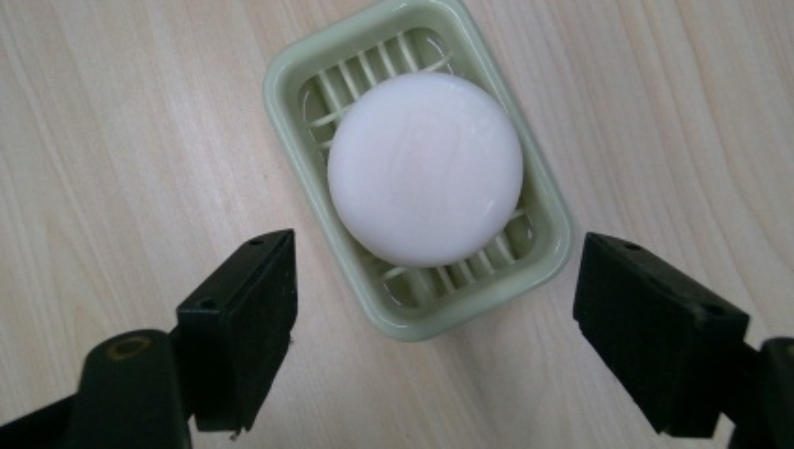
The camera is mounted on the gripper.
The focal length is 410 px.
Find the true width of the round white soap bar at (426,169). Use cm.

Roughly 6 centimetres.

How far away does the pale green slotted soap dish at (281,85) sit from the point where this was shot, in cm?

Its depth is about 15 centimetres.

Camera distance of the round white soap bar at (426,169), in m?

About 0.13 metres from the camera.

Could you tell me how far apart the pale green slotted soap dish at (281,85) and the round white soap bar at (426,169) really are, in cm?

About 7 centimetres apart.

